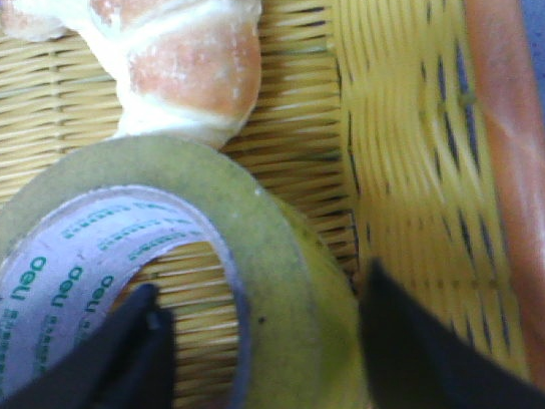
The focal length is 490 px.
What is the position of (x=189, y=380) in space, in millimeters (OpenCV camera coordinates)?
(-29, 61, 174)

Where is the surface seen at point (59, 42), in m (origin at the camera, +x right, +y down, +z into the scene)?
(-0.083, -0.063, 0.188)

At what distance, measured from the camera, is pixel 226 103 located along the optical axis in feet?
0.498

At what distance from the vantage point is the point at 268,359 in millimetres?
100

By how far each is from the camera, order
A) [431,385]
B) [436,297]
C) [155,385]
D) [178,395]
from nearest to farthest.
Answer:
[431,385], [155,385], [436,297], [178,395]

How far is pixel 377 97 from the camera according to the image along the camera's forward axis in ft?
0.519

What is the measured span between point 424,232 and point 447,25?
5.6 cm

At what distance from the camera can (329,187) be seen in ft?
0.591

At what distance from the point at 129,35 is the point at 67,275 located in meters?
0.075

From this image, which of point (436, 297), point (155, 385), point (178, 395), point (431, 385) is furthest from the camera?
point (178, 395)

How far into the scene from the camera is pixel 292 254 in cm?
10.5

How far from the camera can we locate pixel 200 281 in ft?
0.585

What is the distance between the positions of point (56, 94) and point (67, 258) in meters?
0.074

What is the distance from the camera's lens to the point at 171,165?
125 mm

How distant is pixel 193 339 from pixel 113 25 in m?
0.107

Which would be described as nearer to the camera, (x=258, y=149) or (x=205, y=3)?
(x=205, y=3)

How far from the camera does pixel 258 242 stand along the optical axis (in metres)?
0.108

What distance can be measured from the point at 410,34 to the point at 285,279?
0.267 feet

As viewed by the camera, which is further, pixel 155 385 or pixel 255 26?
pixel 255 26

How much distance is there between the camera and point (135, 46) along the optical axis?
0.146 meters

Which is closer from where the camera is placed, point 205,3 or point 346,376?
point 346,376

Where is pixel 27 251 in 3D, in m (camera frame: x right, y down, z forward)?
(-0.068, 0.013, 0.136)
